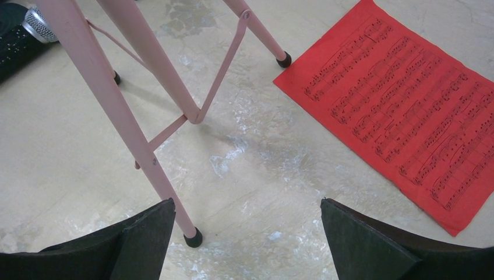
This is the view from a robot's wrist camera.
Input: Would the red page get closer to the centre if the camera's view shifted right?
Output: Yes
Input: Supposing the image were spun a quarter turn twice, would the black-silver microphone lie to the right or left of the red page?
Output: Right
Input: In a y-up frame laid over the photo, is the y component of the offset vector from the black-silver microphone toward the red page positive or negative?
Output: Negative
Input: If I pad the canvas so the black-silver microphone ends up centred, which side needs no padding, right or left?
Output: Right
